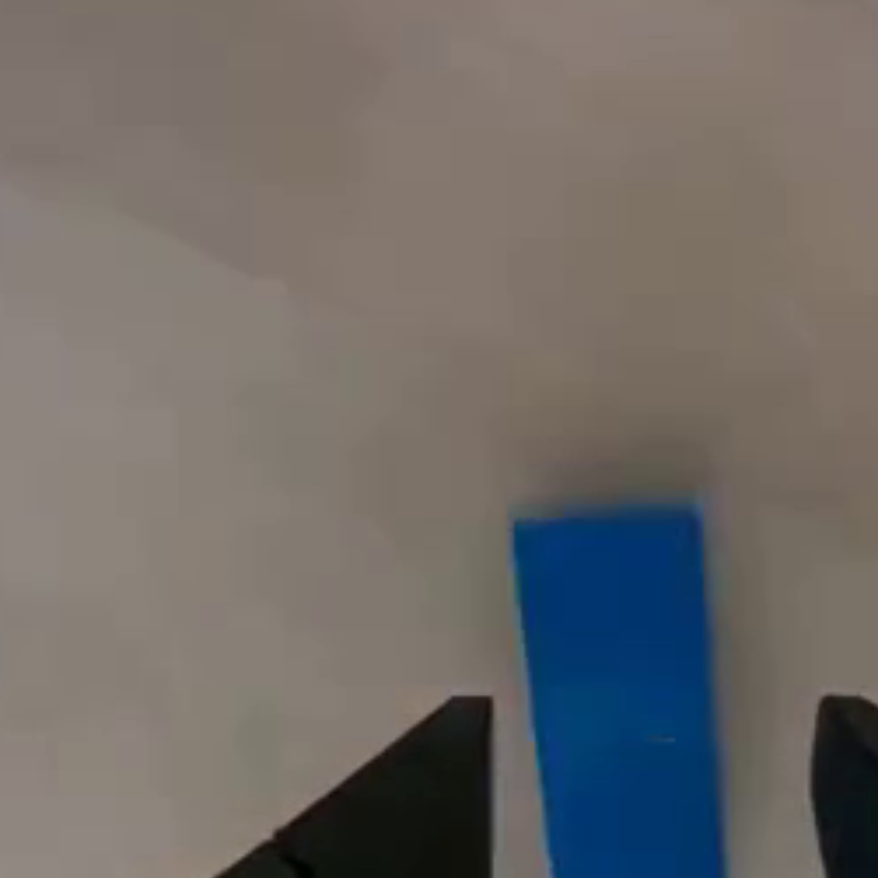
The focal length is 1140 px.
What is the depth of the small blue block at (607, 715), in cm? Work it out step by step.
Real span ≈ 2.0 cm
Edges: (528, 721), (716, 707)
Apparent span = √((716 − 528)² + (721 − 707)²) = 189 px
Depth = focal length × real span / apparent span = 1140 × 2.0 / 189 = 12.1 cm
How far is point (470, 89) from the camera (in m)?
0.11
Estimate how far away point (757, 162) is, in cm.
10.9
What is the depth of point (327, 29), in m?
0.11
